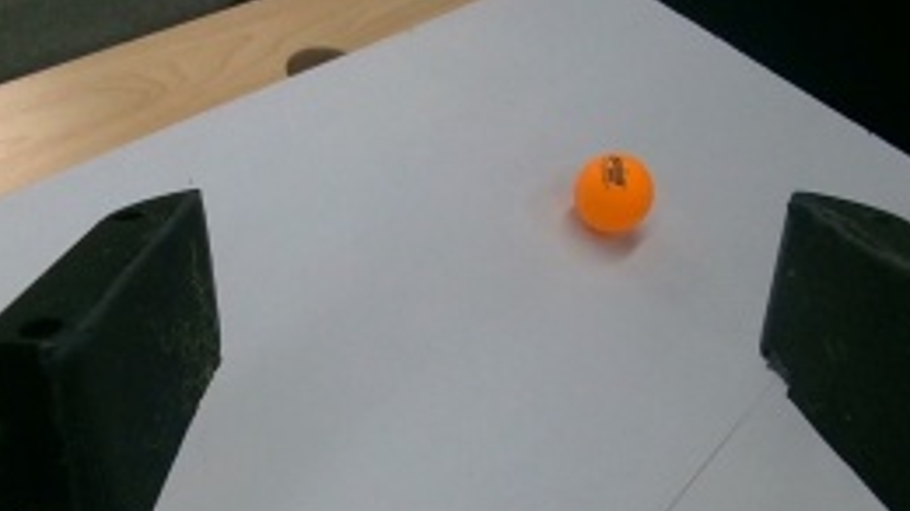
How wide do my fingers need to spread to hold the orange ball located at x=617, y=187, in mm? 38 mm
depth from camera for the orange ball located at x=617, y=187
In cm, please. 37 cm
